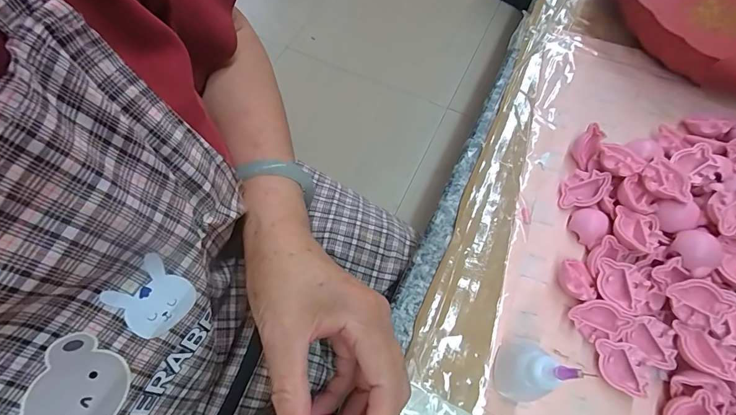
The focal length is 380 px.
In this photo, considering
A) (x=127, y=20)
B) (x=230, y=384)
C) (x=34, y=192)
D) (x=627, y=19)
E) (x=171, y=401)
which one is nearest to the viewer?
(x=34, y=192)

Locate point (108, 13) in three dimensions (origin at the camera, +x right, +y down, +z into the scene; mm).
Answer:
(-116, -86, 168)

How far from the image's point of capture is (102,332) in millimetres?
174

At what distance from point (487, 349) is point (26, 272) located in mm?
251

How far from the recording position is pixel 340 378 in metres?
0.24

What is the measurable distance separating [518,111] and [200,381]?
31.9 cm

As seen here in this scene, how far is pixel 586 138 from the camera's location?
300mm

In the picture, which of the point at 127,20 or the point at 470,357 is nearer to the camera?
the point at 127,20

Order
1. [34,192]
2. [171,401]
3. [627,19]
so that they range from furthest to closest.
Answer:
[627,19] > [171,401] > [34,192]

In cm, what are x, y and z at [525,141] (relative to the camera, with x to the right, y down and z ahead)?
(13.5, -5.6, 32.2)

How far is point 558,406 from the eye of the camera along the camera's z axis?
244 mm

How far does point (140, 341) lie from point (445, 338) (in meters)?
0.18

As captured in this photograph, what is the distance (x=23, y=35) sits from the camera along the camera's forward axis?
140mm

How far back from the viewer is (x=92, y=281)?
0.17 metres

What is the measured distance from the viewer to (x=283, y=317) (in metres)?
0.20

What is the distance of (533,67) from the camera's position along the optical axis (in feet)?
1.16

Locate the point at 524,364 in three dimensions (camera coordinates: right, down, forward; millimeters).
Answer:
(86, 86, 207)

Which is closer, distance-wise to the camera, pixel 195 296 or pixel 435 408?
pixel 195 296

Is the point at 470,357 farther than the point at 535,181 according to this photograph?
No

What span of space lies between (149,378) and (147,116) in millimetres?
130

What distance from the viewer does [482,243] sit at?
0.939 ft

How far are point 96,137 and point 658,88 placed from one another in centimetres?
42.7

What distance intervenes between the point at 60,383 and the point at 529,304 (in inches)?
10.67
